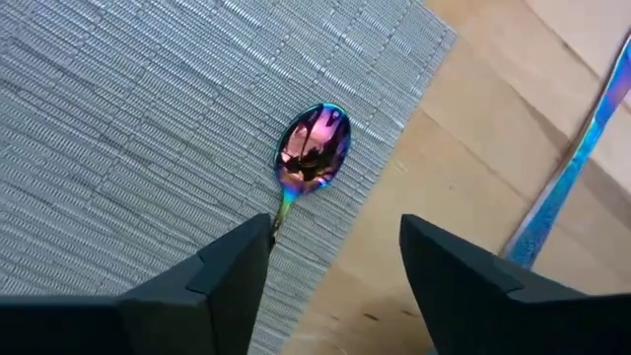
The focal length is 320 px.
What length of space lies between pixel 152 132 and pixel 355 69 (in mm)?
99

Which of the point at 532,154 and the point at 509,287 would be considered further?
the point at 532,154

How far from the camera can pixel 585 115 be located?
0.20m

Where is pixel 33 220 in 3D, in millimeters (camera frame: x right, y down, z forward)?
(-110, 16, 124)

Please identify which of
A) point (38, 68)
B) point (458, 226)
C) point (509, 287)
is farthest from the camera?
point (458, 226)

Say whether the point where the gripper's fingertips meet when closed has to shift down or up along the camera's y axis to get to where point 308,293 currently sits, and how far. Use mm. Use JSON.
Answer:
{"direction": "down", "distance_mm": 37}

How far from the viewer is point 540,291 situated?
0.06 m

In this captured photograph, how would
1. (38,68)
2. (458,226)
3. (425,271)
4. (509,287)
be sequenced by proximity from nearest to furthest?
(509,287) < (425,271) < (38,68) < (458,226)

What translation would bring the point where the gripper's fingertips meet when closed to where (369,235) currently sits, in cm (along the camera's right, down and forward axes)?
(1.7, 1.0, 5.3)

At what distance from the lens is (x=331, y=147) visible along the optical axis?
149mm

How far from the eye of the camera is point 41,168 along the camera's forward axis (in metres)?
0.12

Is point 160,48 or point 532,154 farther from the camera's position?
point 532,154

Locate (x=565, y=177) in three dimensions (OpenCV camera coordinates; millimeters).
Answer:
(154, -1, 196)

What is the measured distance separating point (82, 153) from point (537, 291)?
15.6 cm

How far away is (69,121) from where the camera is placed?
127mm

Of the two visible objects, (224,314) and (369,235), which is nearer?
(224,314)

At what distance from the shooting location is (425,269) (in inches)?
3.50

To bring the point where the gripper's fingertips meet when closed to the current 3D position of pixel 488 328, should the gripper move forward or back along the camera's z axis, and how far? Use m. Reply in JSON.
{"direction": "back", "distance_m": 0.046}

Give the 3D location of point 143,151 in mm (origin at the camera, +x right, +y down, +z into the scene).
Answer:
(-72, -11, 134)

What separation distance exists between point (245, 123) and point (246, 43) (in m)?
0.04

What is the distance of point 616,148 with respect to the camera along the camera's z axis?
0.675 feet

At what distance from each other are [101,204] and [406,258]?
121 mm

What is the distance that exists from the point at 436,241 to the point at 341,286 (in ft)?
0.28

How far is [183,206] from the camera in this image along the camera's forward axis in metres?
0.14

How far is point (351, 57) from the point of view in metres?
0.16

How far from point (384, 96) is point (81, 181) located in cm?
14.1

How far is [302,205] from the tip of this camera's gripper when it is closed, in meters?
0.05
